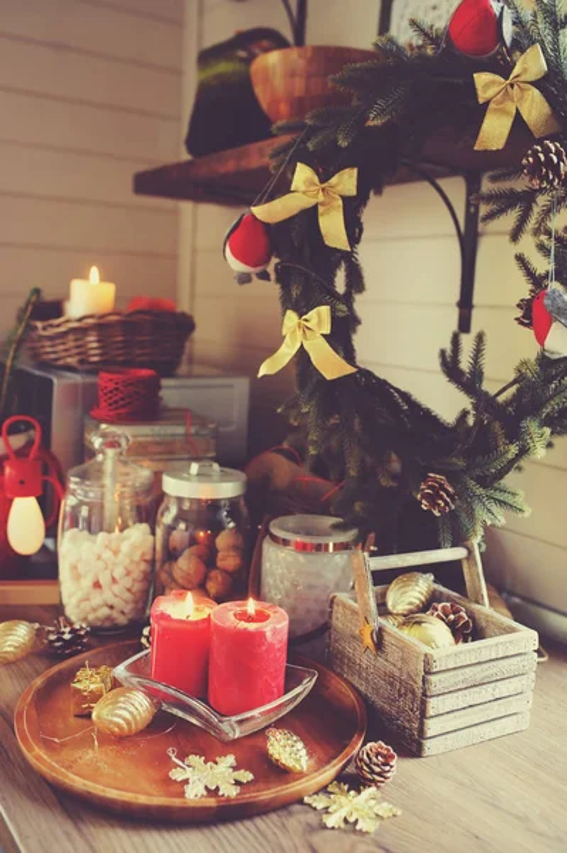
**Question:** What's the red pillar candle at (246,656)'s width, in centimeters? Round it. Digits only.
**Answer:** 8

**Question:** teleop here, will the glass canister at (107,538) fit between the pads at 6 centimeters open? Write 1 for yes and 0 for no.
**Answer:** 0

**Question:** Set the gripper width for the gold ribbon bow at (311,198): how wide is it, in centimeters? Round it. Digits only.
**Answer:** 12

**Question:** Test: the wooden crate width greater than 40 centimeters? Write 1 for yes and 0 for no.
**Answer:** 0

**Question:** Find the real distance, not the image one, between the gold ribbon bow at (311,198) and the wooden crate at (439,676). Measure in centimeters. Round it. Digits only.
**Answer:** 55

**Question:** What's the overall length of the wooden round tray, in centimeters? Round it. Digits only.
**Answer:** 32

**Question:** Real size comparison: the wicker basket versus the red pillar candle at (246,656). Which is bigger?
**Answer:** wicker basket

